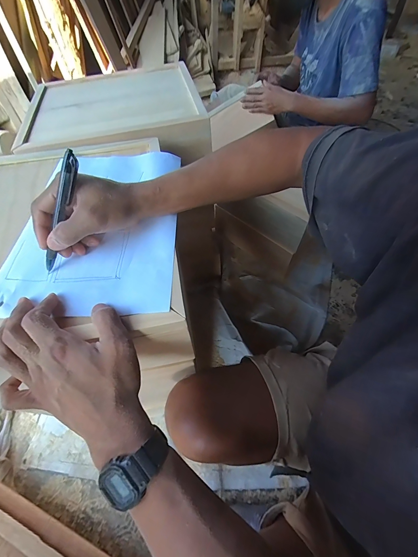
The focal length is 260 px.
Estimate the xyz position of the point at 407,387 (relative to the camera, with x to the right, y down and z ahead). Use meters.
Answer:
(0.167, 0.092, 0.222)

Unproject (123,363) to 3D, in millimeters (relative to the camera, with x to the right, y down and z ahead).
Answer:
(-80, 79, 243)

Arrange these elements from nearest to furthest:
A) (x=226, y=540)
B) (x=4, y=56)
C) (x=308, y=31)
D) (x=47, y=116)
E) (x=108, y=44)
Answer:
(x=226, y=540) → (x=47, y=116) → (x=308, y=31) → (x=4, y=56) → (x=108, y=44)

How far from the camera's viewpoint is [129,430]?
228 mm

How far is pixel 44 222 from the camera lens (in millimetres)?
279

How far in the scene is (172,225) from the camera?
337mm

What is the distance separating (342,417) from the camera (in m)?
0.309

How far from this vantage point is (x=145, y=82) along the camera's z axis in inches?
22.77

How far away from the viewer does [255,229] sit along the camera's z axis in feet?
2.929

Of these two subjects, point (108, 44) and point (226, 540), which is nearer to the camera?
point (226, 540)

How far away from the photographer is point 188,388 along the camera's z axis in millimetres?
371

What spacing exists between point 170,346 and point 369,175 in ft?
0.913

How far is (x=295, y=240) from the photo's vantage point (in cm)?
80.4

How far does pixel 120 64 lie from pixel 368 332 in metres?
1.974

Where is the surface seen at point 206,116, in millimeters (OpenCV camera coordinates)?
(-6, -293, 460)

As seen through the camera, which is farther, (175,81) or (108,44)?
(108,44)

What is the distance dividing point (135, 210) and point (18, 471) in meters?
0.818

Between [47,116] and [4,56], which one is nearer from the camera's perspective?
[47,116]

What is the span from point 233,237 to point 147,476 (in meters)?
0.863

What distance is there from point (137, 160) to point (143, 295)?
0.252 meters

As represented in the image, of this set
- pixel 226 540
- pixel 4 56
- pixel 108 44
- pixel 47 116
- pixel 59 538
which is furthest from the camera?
pixel 108 44

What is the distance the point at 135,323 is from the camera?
0.267 meters

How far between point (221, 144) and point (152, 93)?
2.146ft
